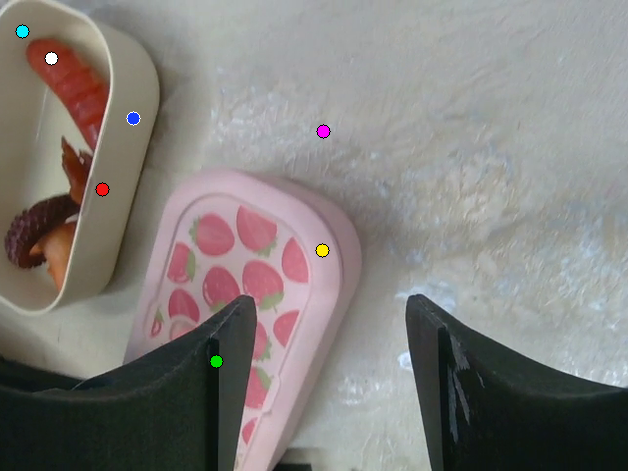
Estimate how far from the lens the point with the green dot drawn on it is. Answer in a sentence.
The depth is 0.097 m.
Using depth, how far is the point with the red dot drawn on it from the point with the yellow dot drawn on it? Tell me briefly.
About 0.149 m.
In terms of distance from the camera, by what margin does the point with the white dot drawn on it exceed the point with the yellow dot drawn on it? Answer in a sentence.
It's 0.075 m deeper.
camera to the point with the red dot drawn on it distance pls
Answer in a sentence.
The point with the red dot drawn on it sits about 0.258 m away.
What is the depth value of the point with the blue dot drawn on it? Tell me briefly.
Around 0.254 m.
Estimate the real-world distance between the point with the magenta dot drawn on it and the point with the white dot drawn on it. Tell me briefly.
Straight line: 0.175 m.
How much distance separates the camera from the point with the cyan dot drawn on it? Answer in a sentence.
Its depth is about 0.270 m.
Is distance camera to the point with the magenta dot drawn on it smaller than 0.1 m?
nope
